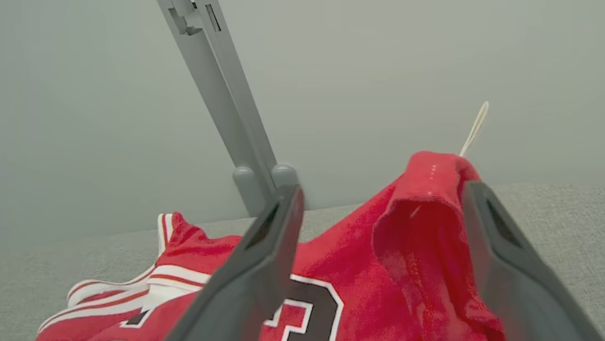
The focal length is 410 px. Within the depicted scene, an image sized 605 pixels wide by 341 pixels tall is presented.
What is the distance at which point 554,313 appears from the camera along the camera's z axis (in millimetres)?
64

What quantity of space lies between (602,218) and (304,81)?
1.379ft

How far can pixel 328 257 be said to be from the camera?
0.829 ft

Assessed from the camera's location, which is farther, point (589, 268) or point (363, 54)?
point (363, 54)

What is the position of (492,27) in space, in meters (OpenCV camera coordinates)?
(0.255, -0.193, 0.507)

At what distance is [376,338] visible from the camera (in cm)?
23.0

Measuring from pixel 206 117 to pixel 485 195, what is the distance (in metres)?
0.611

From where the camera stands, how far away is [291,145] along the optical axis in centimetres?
67.3

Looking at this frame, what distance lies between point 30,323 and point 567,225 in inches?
17.37

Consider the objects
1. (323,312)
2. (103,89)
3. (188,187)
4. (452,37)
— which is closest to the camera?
(323,312)

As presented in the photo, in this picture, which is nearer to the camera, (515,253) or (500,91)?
(515,253)

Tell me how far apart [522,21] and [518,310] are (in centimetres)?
54.6

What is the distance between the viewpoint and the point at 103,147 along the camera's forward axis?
28.74 inches

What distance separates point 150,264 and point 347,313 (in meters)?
0.218

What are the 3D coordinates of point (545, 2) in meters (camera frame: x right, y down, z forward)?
(0.315, -0.220, 0.477)

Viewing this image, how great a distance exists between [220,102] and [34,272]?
0.329 metres

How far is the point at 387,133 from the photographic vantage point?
0.632 meters

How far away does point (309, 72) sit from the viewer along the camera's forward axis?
589 mm

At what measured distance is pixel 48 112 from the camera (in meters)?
0.700

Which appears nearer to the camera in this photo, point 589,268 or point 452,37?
point 589,268

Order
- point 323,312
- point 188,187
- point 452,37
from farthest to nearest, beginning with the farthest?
point 188,187
point 452,37
point 323,312

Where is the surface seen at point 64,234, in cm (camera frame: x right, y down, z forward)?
(-46.2, 12.6, 87.5)

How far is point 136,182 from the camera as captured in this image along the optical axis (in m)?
0.771
